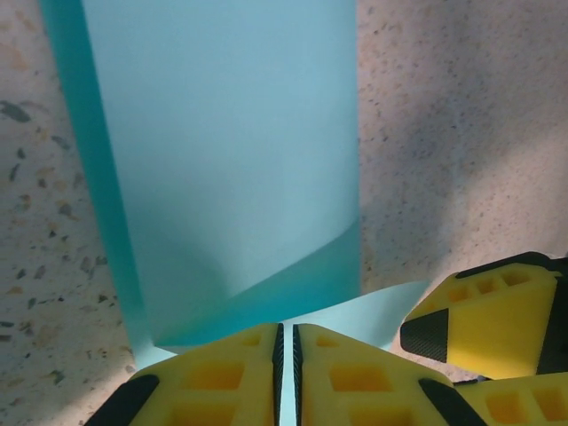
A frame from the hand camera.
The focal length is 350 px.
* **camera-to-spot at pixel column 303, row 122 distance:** 11.9 centimetres
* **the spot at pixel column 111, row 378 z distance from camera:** 9.1 centimetres
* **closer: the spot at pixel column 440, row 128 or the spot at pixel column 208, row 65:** the spot at pixel column 208, row 65
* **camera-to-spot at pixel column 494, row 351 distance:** 14.7 centimetres
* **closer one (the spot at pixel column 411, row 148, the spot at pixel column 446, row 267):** the spot at pixel column 411, row 148
